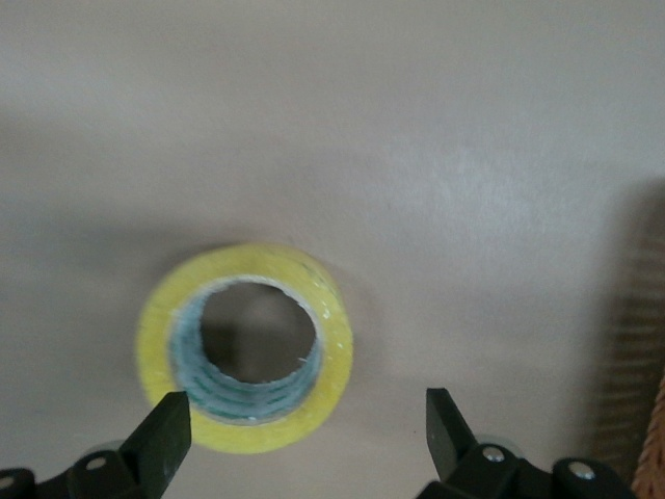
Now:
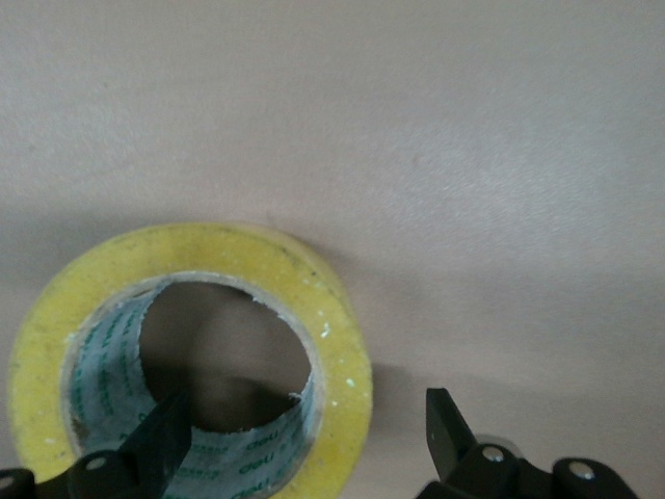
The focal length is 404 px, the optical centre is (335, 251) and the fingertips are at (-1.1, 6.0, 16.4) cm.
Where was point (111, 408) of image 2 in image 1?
[187, 359]
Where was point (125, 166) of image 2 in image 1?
[196, 200]
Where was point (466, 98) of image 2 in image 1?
[423, 165]
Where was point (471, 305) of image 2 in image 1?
[423, 303]
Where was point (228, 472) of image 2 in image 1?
[259, 403]
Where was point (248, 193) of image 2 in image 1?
[277, 223]
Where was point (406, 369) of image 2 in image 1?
[377, 340]
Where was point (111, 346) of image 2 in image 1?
[190, 318]
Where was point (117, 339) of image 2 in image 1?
[195, 315]
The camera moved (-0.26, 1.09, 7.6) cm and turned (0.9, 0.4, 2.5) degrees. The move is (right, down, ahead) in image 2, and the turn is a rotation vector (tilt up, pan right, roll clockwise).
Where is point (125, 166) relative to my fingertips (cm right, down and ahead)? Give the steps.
Match in image 1: (196, 200)
Lens distortion: small
Without the rotation = (196, 200) rotated by (-0.9, -0.4, -2.5) degrees = (191, 212)
Parallax in x = 191 − 125 = 66 px
Pixels from centre = 191 − 335 = -144 px
Depth = (focal length × move right − pixels from centre × move ahead) / parallax = (404 × (-0.26) − (-144) × 7.6) / 66 = (-105.04 − (-1094.4)) / 66 = 989.36 / 66 = 15.0 cm
Right of the camera = (x − centre x) × depth / focal length = (125 − 335) × 15.0 / 404 = -7.8 cm
Down from the camera = (y − centre y) × depth / focal length = (166 − 251) × 15.0 / 404 = -3.2 cm
Offset = (right, down, depth) − fingertips = (-7.8, -3.2, 15.0) − (-1.1, 6.0, 16.4) = (-6.7, -9.2, -1.4) cm
Between the fingers? no
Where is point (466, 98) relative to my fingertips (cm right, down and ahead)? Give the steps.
Match in image 1: (423, 165)
Lens distortion: small
Without the rotation = (423, 165) rotated by (-0.9, -0.4, -2.5) degrees = (416, 168)
Parallax in y = 168 − 98 = 70 px
Pixels from centre = 168 − 251 = -83 px
Depth = (focal length × move down − pixels from centre × move ahead) / parallax = (404 × 1.09 − (-83) × 7.6) / 70 = (440.36 − (-630.8)) / 70 = 1071.16 / 70 = 15.3 cm
Right of the camera = (x − centre x) × depth / focal length = (466 − 335) × 15.3 / 404 = 5.0 cm
Down from the camera = (y − centre y) × depth / focal length = (98 − 251) × 15.3 / 404 = -5.8 cm
Offset = (right, down, depth) − fingertips = (5.0, -5.8, 15.3) − (-1.1, 6.0, 16.4) = (6.1, -11.8, -1.1) cm
Between the fingers? no
